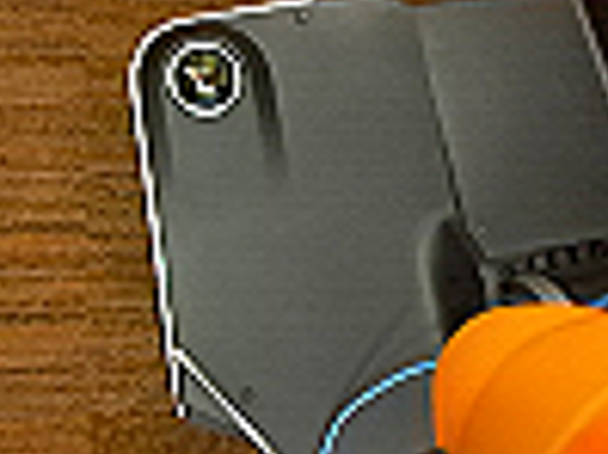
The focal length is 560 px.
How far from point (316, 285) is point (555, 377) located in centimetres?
29.1

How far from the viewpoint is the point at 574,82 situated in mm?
457

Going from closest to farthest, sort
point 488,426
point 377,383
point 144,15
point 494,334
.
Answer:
point 488,426
point 494,334
point 377,383
point 144,15

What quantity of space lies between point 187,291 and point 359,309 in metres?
0.121

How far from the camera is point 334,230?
40.5cm

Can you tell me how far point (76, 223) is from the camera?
68.7 cm

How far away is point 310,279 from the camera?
399mm

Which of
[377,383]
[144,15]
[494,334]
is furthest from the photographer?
[144,15]

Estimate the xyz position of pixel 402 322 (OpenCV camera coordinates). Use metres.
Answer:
(0.071, 0.069, 0.397)

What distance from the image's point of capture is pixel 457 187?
0.421 m

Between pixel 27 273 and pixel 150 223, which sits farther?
pixel 27 273

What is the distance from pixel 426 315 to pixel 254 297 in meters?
0.124

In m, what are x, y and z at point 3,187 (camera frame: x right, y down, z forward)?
(-0.347, -0.046, 0.684)

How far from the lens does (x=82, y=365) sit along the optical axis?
0.680 m

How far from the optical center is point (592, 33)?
0.470 meters

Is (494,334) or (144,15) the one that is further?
(144,15)

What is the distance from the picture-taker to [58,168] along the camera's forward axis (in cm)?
68.8

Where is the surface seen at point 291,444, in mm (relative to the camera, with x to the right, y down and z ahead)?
(-8, 148, 379)

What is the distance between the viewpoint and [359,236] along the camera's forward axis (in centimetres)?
40.5

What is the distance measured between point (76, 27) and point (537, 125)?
0.545m

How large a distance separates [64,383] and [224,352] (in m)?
0.376

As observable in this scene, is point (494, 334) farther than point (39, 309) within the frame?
No

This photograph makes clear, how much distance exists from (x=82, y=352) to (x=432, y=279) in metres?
0.467
